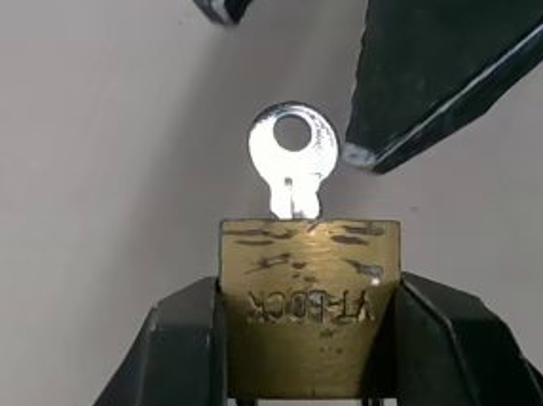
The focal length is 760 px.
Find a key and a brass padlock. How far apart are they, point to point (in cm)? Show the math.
Key: at (291, 164), depth ≈ 10.2 cm
Brass padlock: at (310, 308), depth ≈ 9.3 cm
Gap in the image plane ≈ 1.9 cm
Depth gap = 10.2 − 9.3 = 0.9 cm
Distance = √(gap in the image plane² + depth gap²) = √(1.9² + 0.9²) = 2.1 cm
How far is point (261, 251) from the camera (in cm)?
9.5
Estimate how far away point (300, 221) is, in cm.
9.5
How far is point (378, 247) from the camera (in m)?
0.095
